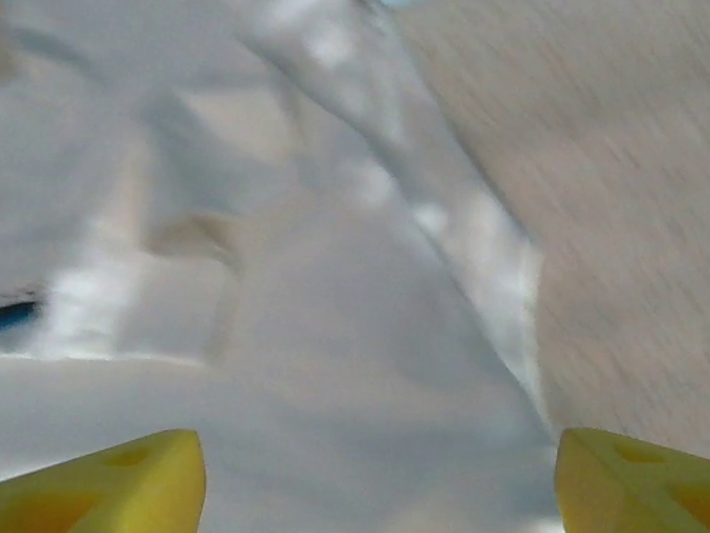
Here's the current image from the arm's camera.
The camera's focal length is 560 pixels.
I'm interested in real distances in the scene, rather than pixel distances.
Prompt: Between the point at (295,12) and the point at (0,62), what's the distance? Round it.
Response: ~22 cm

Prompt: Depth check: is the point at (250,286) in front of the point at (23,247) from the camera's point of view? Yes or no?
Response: yes

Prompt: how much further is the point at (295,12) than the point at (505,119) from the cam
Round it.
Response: ~4 cm

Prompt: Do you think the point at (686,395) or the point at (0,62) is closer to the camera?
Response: the point at (686,395)

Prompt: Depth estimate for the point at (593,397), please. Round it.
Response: ~23 cm

